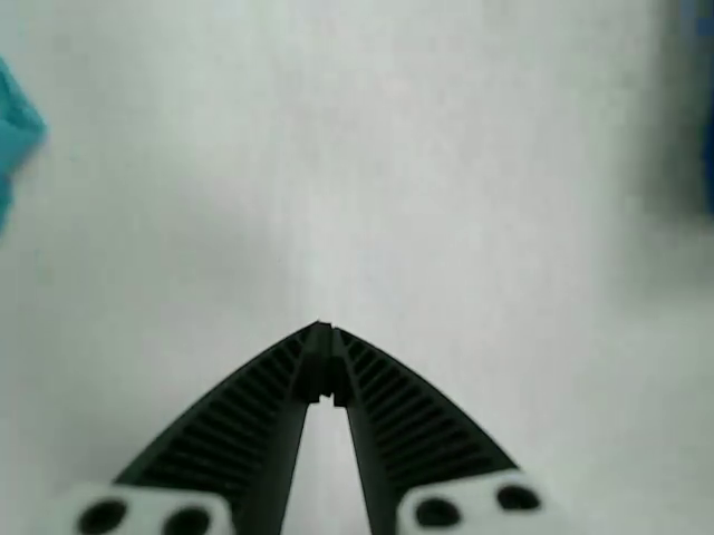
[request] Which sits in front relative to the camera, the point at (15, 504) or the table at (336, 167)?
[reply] The table at (336, 167), I think.
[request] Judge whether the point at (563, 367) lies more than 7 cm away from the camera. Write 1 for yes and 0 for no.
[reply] 1
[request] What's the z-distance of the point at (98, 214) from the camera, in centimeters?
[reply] 18.4 cm or so.
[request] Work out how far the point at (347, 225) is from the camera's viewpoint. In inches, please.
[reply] Its depth is about 6.7 in.
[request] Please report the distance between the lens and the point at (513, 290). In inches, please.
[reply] About 6.6 in from the camera.
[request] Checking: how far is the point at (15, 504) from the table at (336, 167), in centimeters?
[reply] Around 18.3 cm.
